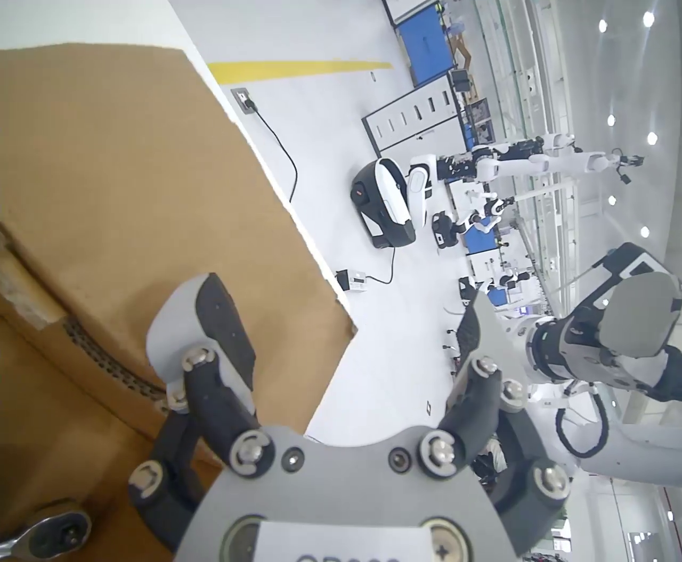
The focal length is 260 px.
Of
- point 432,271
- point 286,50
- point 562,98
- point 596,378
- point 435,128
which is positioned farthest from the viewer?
point 562,98

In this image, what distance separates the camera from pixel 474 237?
7.034 m

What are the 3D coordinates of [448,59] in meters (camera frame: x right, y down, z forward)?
(2.192, -4.843, 5.277)

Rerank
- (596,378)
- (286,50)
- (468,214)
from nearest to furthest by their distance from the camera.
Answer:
(596,378) → (286,50) → (468,214)

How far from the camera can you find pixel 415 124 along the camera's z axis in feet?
7.894

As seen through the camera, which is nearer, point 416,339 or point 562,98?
point 416,339

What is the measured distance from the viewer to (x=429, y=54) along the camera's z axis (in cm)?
528.7

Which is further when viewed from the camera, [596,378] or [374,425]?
[374,425]

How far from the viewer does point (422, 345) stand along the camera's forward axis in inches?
108.27

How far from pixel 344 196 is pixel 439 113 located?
130.1 cm

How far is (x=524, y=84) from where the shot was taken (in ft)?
20.250

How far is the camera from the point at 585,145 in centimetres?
624.1

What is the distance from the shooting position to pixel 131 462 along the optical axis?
7.64 inches

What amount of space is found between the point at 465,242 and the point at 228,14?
7.096m

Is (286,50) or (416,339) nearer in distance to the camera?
(286,50)

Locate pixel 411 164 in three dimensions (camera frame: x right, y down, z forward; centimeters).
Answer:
(48.2, -88.4, 191.0)

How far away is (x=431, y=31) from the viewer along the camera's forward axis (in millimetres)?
5038

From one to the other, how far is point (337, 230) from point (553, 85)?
8.015 m

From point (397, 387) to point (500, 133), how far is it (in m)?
8.066

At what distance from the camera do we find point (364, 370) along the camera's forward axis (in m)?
1.683

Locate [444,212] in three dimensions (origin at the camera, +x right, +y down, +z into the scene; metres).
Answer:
(1.762, -1.246, 4.615)

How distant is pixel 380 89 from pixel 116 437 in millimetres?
4130

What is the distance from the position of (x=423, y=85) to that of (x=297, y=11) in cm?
119.8
